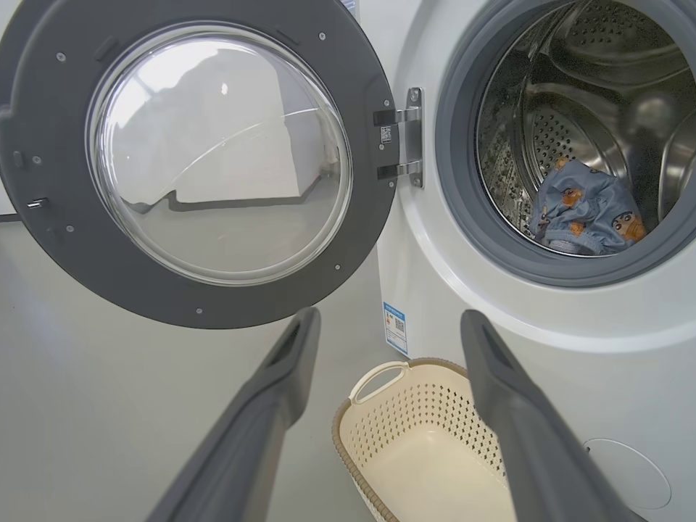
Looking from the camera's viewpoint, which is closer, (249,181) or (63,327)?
(249,181)

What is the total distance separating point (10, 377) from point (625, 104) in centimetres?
137.5

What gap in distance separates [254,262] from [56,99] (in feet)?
0.83

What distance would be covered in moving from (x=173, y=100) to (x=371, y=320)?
0.63 metres

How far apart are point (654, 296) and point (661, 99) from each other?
1.281 feet

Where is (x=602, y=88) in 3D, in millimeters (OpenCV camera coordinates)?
(430, -293, 554)

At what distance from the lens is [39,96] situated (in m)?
0.34

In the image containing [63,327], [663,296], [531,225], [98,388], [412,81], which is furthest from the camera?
[63,327]

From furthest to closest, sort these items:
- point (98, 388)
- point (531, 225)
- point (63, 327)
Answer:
1. point (63, 327)
2. point (98, 388)
3. point (531, 225)

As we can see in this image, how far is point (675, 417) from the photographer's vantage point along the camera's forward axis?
0.33m

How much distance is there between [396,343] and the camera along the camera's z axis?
73.3 centimetres

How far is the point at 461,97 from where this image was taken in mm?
443

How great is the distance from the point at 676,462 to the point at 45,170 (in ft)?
2.40

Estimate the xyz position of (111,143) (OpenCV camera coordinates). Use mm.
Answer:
(-229, -114, 357)

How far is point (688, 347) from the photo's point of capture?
0.982 ft

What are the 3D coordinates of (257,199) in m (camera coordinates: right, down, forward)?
(-0.105, -0.072, 0.425)

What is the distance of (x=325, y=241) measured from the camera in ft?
1.65

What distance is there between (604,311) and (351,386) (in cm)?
46.7

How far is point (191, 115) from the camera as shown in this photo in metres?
0.37

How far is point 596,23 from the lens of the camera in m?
0.50

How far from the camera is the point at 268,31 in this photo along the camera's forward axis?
0.38m

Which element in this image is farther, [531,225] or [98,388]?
[98,388]

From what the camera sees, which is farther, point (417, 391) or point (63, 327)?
point (63, 327)
